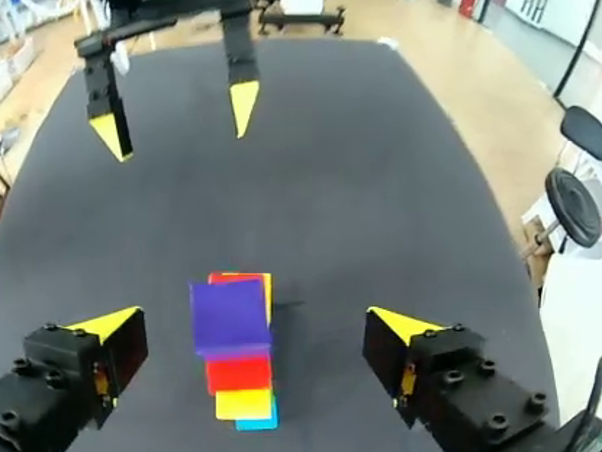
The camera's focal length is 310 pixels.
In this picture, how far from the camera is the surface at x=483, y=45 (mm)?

2535mm, roughly.

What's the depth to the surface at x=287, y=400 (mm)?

About 226mm from the camera.

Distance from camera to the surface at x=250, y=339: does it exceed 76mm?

yes

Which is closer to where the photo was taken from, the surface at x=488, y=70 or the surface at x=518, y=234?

Pretty sure it's the surface at x=518, y=234.

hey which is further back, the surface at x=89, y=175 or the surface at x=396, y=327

Looks like the surface at x=89, y=175.

